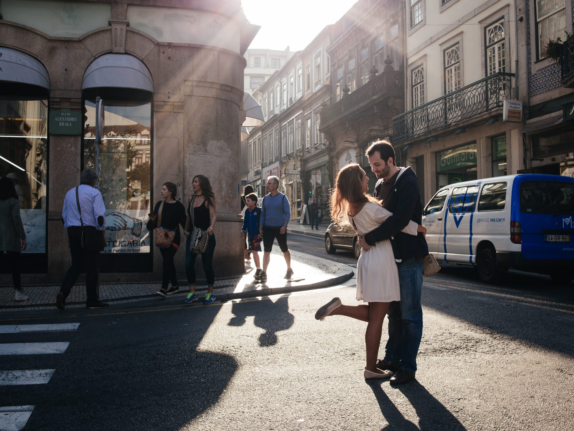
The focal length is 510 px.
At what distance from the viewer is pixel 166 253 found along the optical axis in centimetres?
823

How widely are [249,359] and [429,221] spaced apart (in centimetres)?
754

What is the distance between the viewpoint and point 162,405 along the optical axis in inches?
137

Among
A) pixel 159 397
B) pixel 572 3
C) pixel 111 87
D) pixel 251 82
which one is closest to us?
pixel 159 397

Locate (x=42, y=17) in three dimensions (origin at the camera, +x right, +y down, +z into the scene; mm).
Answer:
(-4785, -3862, 10082)

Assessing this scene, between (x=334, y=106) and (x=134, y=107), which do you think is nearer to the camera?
(x=134, y=107)

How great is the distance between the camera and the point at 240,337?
5.41 m

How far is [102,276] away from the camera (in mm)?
9954

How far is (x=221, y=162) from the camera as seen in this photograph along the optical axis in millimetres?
10710

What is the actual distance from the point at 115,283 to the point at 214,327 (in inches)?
185

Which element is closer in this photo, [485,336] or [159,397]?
[159,397]

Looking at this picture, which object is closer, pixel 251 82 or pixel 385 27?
pixel 385 27

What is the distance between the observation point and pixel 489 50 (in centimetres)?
1879

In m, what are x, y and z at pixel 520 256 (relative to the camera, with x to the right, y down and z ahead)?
(3.93, 0.69, 8.54)

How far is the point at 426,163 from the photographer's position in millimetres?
22611

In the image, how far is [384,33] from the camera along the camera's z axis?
26238 millimetres

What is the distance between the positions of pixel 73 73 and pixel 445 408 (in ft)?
31.0

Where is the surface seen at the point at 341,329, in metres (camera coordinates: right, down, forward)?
(0.60, 1.26, 5.65)

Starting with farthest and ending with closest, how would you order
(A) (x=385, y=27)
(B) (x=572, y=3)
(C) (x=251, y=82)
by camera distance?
(C) (x=251, y=82) > (A) (x=385, y=27) > (B) (x=572, y=3)

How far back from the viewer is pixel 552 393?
3.55 meters

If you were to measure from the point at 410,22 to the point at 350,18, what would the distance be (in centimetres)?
826

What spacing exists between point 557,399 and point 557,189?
249 inches

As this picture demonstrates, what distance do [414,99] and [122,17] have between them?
642 inches
